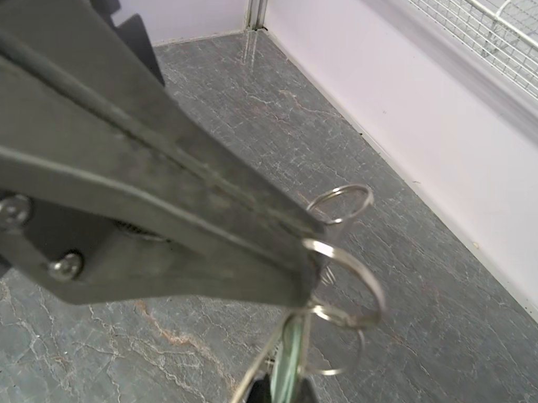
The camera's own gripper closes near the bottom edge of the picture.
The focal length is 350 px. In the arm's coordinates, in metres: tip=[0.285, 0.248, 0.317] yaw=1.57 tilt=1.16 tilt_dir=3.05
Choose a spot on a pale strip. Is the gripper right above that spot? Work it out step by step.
Pale strip: at (288, 365)
Going straight down, the gripper lands at: (274, 399)
Error right in the image: about 0.000 m
Error up in the image: about 0.004 m
Image right, in the arm's axes = (cos(yaw), sin(yaw)) = (cos(1.57), sin(1.57)) = (0.001, 1.000)
Image up, in the arm's axes = (-sin(yaw), cos(yaw)) = (-1.000, 0.001)
Move = error right * image right + error up * image up = 0.000 * (0.001, 1.000) + 0.004 * (-1.000, 0.001) = (-0.004, 0.000) m
New position = tip + move = (0.285, 0.248) + (-0.004, 0.000) = (0.281, 0.248) m
Distance to move = sqrt((-0.004)^2 + 0.000^2) = 0.004 m
Lined up (within 0.02 m)? 0.004 < 0.02, so yes
